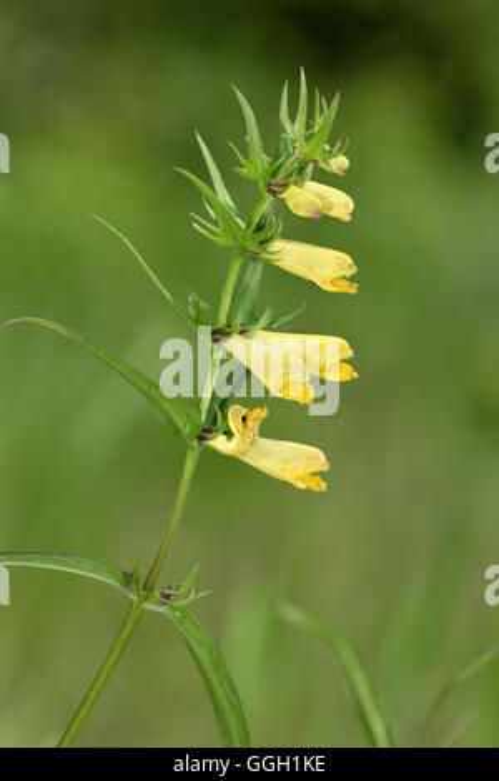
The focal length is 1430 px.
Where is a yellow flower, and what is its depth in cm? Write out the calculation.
Pixel: (293, 361)
Opposite edges: (225, 346), (355, 371)
Apparent size = sqrt((355 - 225)**2 + (371 - 346)**2) = 132 px
Actual size ~ 1.6 cm
Distance from the camera = focal length * actual size / apparent size = 1430 * 1.6 / 132 = 17.3 cm
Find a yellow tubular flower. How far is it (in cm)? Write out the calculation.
Pixel: (271, 451)
Opposite edges: (228, 422), (325, 484)
Apparent size = sqrt((325 - 228)**2 + (484 - 422)**2) = 115 px
Actual size ~ 1.4 cm
Distance from the camera = focal length * actual size / apparent size = 1430 * 1.4 / 115 = 17.4 cm
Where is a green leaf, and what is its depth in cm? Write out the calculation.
Pixel: (348, 670)
Opposite edges: (286, 604), (391, 743)
Apparent size = sqrt((391 - 286)**2 + (743 - 604)**2) = 174 px
Actual size ~ 2.4 cm
Distance from the camera = focal length * actual size / apparent size = 1430 * 2.4 / 174 = 19.7 cm
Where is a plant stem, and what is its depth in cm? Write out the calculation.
Pixel: (133, 609)
Opposite edges: (67, 745), (197, 449)
Apparent size = sqrt((197 - 67)**2 + (745 - 449)**2) = 323 px
Actual size ~ 3.6 cm
Distance from the camera = focal length * actual size / apparent size = 1430 * 3.6 / 323 = 15.9 cm
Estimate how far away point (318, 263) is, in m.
0.18
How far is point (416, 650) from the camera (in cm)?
25.1
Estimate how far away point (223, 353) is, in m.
0.17
